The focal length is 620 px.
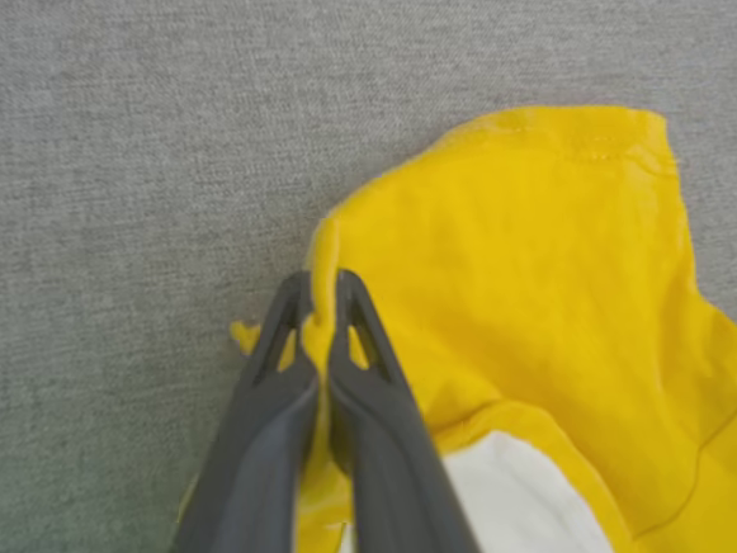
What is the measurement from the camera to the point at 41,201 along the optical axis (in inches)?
4.61

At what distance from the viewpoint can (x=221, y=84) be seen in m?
0.14

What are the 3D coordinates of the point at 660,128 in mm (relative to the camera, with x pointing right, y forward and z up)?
(77, 170, 40)

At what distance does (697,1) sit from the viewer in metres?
0.20

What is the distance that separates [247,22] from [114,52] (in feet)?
0.10

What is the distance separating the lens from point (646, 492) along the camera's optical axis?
0.495ft

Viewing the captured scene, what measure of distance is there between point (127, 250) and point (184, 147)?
0.03m

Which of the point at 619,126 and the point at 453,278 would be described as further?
the point at 619,126

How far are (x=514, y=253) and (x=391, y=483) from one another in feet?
0.28

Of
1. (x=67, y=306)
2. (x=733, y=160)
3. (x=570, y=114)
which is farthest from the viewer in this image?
(x=733, y=160)

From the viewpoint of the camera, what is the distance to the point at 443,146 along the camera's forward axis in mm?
146

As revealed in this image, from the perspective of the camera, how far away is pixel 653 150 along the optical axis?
0.17 m

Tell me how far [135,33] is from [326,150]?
0.05 m

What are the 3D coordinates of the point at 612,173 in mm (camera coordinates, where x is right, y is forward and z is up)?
(59, 158, 26)

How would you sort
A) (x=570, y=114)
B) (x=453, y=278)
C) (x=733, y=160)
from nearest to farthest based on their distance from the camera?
(x=453, y=278), (x=570, y=114), (x=733, y=160)

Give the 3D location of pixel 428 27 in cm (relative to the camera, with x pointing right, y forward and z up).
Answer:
(1.5, 15.8, 6.4)

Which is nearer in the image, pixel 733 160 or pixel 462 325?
pixel 462 325

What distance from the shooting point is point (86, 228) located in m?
0.12

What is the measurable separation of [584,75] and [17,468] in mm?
166

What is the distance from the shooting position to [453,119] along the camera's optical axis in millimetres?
155

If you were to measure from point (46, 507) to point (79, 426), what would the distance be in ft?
0.05

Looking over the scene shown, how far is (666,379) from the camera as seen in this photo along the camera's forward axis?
0.526ft
